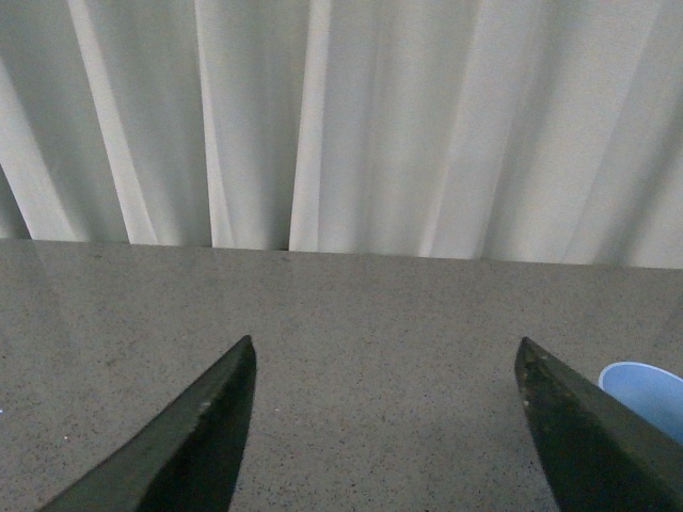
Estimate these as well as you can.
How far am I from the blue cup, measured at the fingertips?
Approx. 12.8in.
